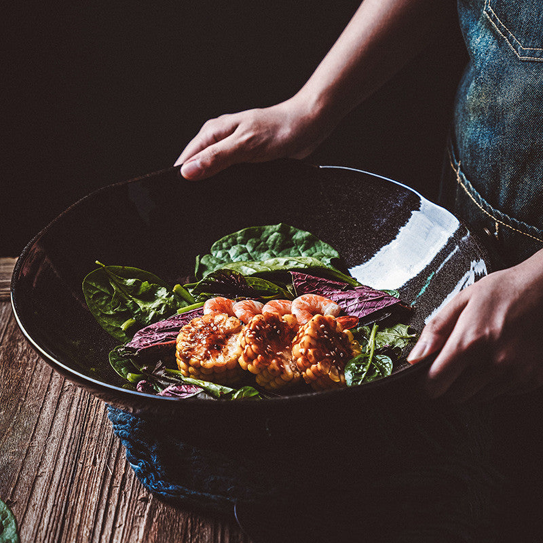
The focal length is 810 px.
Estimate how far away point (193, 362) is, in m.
0.554
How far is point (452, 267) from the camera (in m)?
0.606
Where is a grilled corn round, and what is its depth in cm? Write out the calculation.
Location: (270, 350)
Edge pixels: (265, 313), (275, 389)
Apparent size = √((275 - 265)² + (389 - 313)²) = 77 px
Physical size ≈ 5.2 cm
Distance = focal length · physical size / apparent size = 810 · 5.2 / 77 = 54.7 cm
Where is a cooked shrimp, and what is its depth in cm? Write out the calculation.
Location: (313, 307)
Edge pixels: (291, 308), (339, 306)
Apparent size = √((339 - 291)² + (308 - 306)²) = 48 px
Physical size ≈ 3.5 cm
Distance = focal length · physical size / apparent size = 810 · 3.5 / 48 = 59.1 cm
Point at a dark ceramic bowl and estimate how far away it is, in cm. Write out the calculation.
Location: (215, 212)
Edge pixels: (11, 293), (476, 242)
Apparent size = √((476 - 11)² + (293 - 242)²) = 468 px
Physical size ≈ 37.6 cm
Distance = focal length · physical size / apparent size = 810 · 37.6 / 468 = 65.1 cm
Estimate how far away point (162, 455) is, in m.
0.545
